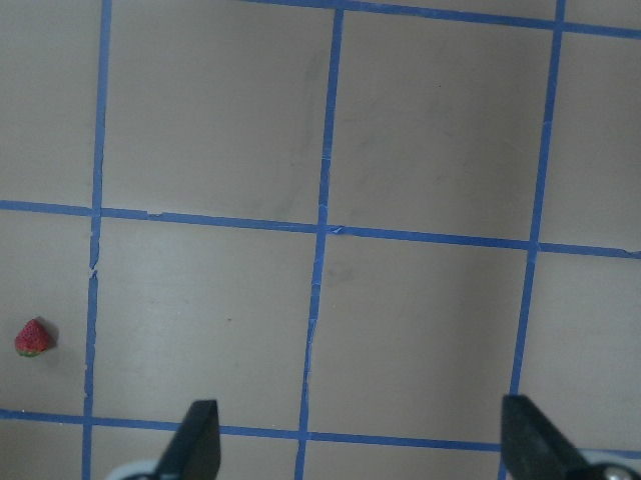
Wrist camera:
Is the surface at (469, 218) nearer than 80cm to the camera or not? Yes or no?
Yes.
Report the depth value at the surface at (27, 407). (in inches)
About 20.6in.
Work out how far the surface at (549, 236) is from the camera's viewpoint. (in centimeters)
About 51.8cm.
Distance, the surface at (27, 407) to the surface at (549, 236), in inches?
About 24.3in.
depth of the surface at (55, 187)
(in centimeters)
About 49.8cm.
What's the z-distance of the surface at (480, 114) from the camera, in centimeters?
About 50.2cm.
